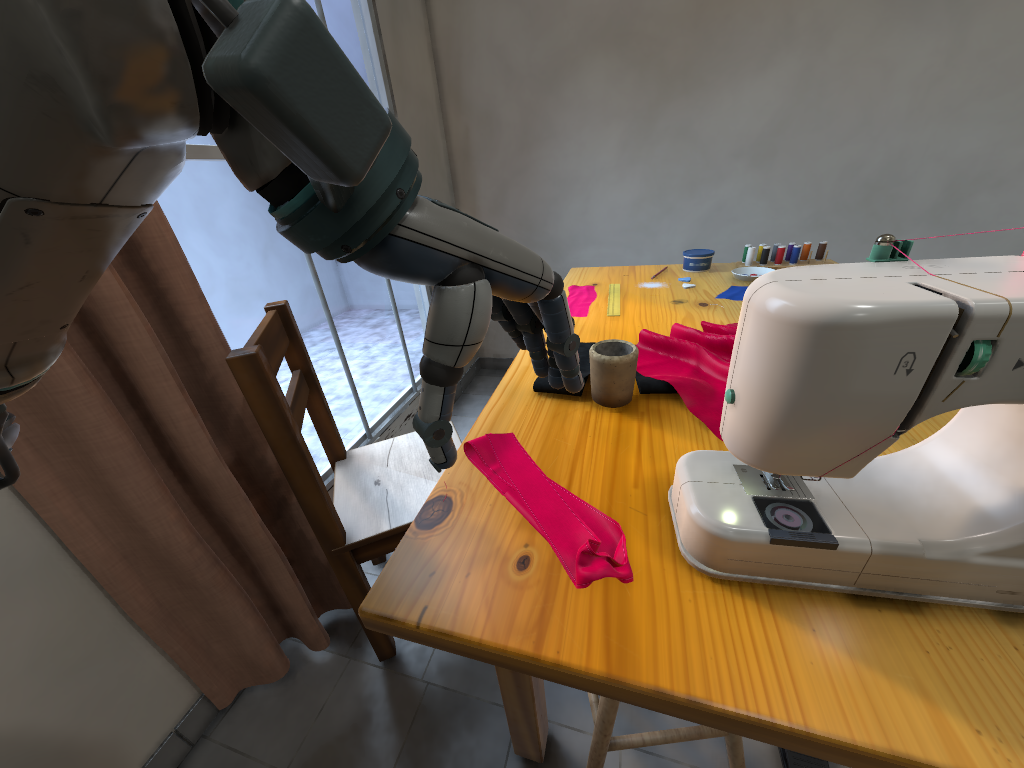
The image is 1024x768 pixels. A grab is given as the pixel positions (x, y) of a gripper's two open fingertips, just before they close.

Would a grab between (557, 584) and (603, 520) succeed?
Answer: No

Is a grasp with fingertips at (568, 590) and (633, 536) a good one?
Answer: Yes

